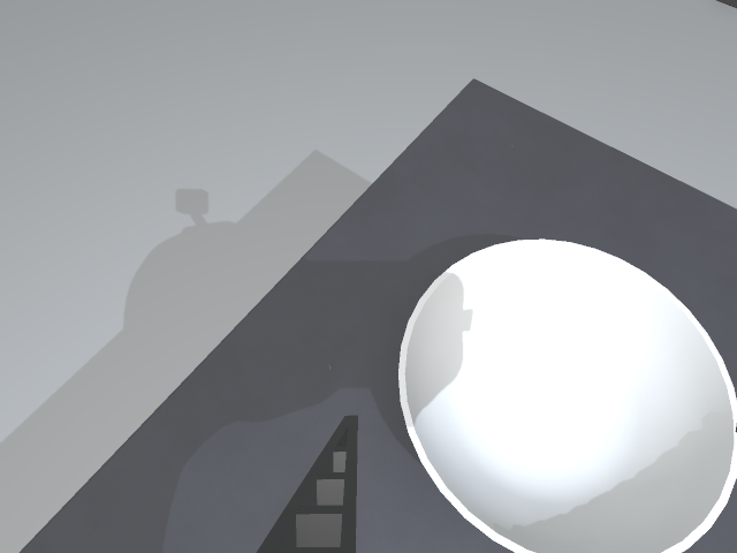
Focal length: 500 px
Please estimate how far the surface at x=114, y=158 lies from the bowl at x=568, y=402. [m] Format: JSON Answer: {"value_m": 1.218}
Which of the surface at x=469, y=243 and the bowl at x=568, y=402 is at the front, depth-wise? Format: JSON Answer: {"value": "bowl at x=568, y=402"}
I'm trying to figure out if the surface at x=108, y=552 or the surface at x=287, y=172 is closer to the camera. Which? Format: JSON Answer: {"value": "surface at x=108, y=552"}
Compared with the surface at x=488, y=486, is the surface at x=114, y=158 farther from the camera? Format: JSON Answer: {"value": true}
